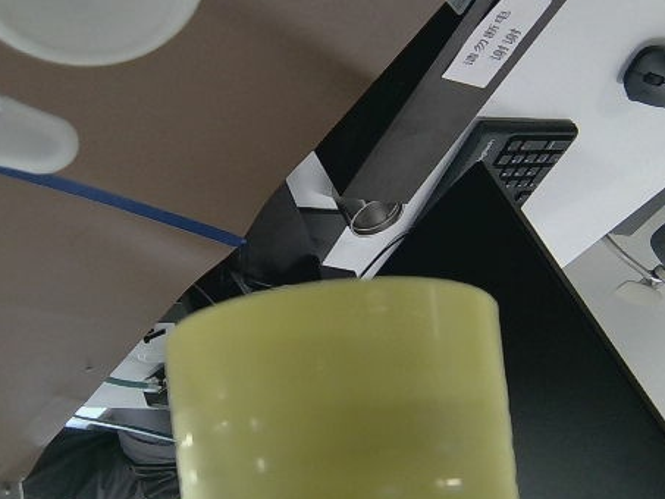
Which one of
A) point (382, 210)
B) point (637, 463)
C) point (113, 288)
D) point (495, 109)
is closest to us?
point (637, 463)

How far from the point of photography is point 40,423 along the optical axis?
592 mm

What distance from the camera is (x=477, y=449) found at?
122 millimetres

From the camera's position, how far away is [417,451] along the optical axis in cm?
11.4

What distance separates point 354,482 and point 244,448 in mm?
20

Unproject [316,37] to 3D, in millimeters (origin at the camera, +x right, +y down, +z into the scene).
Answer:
(-9, -122, 390)

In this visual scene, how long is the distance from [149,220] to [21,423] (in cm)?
26.1

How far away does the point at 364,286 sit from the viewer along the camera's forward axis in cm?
11.9

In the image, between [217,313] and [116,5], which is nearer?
[217,313]

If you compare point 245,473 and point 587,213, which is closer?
point 245,473

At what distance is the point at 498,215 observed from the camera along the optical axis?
47.7cm

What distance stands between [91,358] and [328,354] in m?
0.479

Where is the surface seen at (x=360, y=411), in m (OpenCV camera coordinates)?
(0.005, 0.027, 0.113)

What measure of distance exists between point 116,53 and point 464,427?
0.121 metres

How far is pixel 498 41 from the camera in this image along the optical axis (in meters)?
0.509

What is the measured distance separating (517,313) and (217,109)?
0.762 feet

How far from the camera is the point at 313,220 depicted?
2.242ft

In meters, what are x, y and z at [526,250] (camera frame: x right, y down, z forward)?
(0.127, 0.001, 0.454)

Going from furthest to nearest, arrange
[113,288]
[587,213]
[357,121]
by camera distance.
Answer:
[587,213] → [357,121] → [113,288]

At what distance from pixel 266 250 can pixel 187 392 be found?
506 millimetres

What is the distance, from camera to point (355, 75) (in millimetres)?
425

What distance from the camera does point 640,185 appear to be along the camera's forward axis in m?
0.944

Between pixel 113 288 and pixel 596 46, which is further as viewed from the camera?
pixel 596 46
